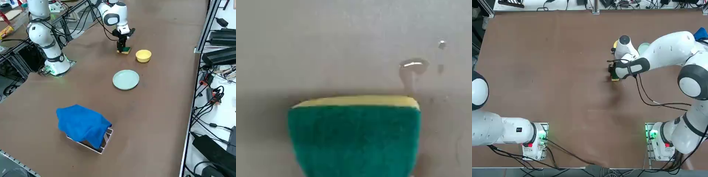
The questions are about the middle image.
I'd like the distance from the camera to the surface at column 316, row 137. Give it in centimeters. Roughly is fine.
Its depth is about 14 cm.
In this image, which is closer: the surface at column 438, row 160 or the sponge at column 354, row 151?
Closer: the sponge at column 354, row 151
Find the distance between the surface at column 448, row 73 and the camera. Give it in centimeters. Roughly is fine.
Roughly 16 cm from the viewpoint.
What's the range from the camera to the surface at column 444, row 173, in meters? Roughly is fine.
About 0.16 m from the camera.
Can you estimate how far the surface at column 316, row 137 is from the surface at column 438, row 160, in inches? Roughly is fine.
Roughly 3 in.
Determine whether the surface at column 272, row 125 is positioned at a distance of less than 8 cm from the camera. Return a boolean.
False
